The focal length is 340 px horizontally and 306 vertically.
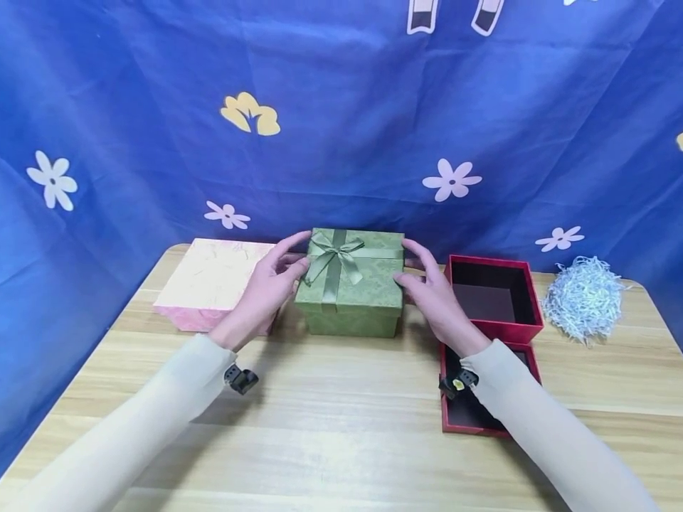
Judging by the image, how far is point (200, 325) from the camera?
54.9 cm

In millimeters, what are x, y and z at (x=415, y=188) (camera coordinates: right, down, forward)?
(116, -118, 515)

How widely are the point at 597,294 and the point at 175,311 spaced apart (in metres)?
0.686

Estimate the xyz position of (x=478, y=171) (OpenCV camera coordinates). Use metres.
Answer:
(0.199, -0.138, 0.467)

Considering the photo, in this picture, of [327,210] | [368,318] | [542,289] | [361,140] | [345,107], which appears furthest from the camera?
[542,289]

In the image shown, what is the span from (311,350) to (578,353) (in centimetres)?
47.6

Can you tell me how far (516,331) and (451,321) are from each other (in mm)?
176

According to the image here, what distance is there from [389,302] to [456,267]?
0.205m

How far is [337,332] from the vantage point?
22.67 inches

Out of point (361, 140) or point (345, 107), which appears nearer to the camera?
point (345, 107)

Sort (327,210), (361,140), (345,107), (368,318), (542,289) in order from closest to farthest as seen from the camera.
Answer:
(345,107) → (361,140) → (368,318) → (327,210) → (542,289)

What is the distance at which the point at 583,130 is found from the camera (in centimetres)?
40.5

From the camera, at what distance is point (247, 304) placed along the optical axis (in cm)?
43.4

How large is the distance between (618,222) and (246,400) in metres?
0.704

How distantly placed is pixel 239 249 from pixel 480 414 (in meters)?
0.480

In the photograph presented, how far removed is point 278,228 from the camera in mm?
651

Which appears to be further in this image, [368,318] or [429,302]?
[368,318]

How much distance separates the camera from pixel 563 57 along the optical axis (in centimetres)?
33.5

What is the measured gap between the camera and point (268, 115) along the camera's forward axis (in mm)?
435

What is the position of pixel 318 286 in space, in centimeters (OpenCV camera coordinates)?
(-3.1, 4.7, 48.4)

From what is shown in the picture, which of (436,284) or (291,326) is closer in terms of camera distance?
(436,284)

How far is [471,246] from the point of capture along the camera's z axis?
619mm

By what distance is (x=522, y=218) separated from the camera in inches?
21.86
